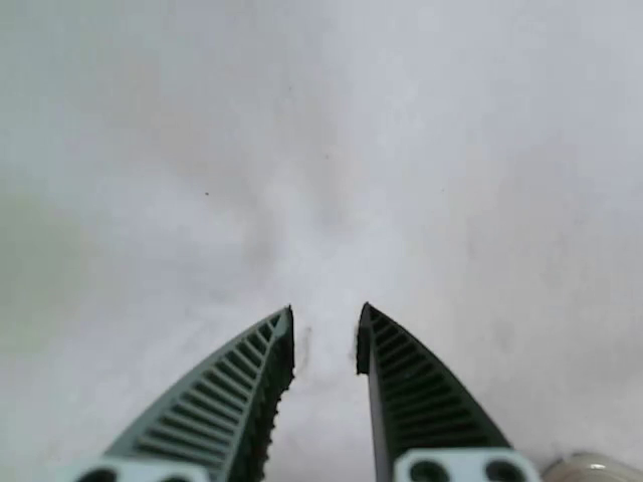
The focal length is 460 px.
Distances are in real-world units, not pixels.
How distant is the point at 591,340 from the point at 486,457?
5.53 inches

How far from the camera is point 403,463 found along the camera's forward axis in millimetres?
72

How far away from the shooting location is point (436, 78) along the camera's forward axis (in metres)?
0.147

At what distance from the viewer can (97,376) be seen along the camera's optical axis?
0.181 metres

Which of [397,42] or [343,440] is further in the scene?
[343,440]

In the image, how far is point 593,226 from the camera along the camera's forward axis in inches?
6.59

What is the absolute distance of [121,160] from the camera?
151 millimetres

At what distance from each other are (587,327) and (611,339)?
0.043 feet

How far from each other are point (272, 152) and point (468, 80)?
6.7 cm

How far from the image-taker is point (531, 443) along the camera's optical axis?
7.96 inches

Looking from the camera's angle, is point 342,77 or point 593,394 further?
point 593,394

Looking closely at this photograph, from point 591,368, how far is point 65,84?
0.729 ft

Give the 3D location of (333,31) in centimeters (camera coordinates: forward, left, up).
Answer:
(14.0, -0.7, 6.2)

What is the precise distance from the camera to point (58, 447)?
0.193 m

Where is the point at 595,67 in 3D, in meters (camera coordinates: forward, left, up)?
(0.148, -0.092, 0.054)

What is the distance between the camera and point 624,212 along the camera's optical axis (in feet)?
0.544

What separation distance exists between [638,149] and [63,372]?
0.744ft

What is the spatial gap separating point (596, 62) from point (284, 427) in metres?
0.177

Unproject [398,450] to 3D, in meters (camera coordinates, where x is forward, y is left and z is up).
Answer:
(0.080, -0.015, -0.037)

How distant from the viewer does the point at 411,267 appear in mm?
170
